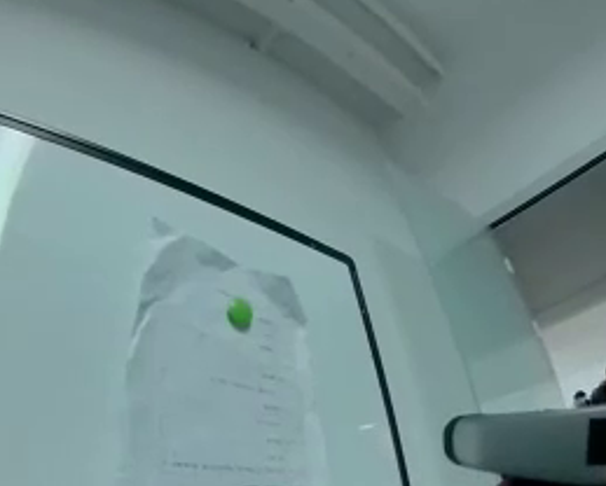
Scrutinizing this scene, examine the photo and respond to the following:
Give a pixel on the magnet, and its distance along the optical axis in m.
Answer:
[237,316], 0.346 m

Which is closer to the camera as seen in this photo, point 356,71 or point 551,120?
point 551,120

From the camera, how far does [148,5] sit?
1.55 m

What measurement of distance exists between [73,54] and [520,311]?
2.02 m

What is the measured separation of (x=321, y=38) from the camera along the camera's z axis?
76.25 inches

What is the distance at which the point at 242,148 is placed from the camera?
1.27 meters

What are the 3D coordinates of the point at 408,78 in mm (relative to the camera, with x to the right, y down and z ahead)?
(710, -1114, 2331)

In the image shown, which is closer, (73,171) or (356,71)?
(73,171)

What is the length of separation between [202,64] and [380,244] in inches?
43.76

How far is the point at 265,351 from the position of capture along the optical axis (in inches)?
13.67

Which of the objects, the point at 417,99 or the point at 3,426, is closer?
the point at 3,426

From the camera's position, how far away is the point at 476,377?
0.91m

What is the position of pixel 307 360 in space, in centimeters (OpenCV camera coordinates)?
(0.7, 13.4, 38.6)

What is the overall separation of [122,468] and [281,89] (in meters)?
2.00

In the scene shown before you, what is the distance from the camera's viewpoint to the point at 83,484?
0.16 meters

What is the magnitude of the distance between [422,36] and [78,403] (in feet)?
8.51

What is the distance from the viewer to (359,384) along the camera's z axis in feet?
1.43

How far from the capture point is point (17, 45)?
0.83 meters
